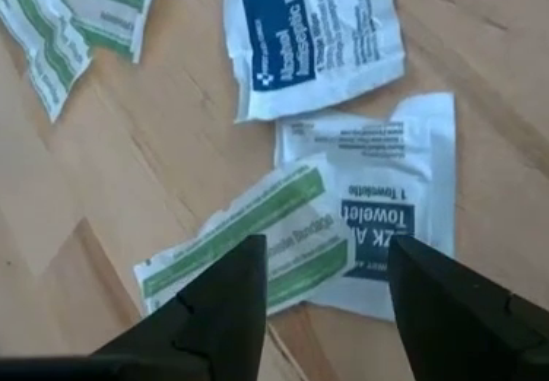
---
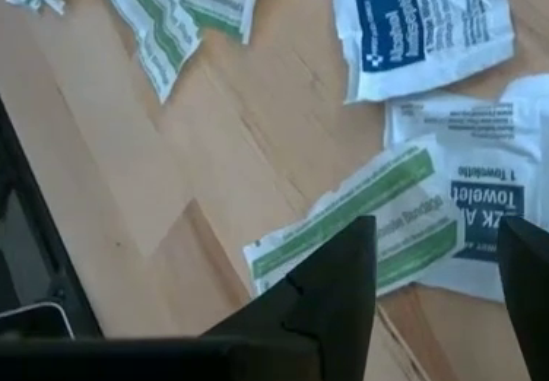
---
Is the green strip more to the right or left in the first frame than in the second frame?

Left.

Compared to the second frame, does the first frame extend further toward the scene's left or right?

Right.

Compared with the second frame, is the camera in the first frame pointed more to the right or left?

Right.

